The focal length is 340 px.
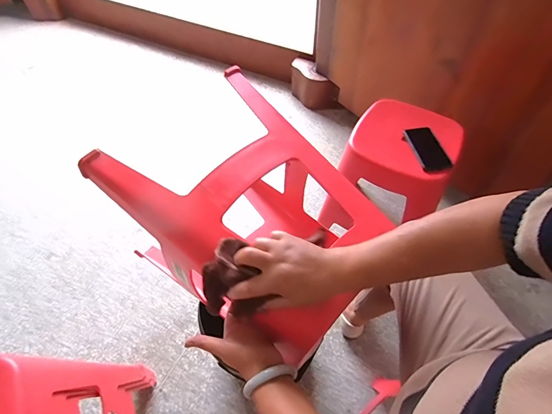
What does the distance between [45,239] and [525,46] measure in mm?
1853

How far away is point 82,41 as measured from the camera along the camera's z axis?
7.057 feet

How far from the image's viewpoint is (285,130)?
2.160 feet

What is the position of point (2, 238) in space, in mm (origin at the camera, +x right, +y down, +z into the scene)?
(-1051, 120, 1313)

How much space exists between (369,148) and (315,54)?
96.7 cm

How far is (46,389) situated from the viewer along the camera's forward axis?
0.565m

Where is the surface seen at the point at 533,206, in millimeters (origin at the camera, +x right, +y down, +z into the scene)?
(255, -1, 337)

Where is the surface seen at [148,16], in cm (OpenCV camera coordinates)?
(-75.1, -112.6, 201.8)

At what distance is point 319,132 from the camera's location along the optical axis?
1639 mm

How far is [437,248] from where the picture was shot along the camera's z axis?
1.336 ft

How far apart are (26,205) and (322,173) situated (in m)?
1.384

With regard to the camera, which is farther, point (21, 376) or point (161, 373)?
point (161, 373)

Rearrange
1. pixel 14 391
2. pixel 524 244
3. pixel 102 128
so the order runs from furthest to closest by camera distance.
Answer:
pixel 102 128 > pixel 14 391 > pixel 524 244

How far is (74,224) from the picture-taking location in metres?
1.360

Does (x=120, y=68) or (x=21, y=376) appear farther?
(x=120, y=68)

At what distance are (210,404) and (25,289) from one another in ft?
2.509

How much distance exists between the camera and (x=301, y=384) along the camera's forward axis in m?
0.993

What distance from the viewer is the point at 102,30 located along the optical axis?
7.669 ft

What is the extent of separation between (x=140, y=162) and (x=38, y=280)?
0.642 meters

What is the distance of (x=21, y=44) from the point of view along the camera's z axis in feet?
6.633

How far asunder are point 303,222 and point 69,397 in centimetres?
59.3

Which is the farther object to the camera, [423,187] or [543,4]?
[543,4]

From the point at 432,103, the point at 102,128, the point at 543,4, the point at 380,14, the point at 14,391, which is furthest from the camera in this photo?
the point at 102,128
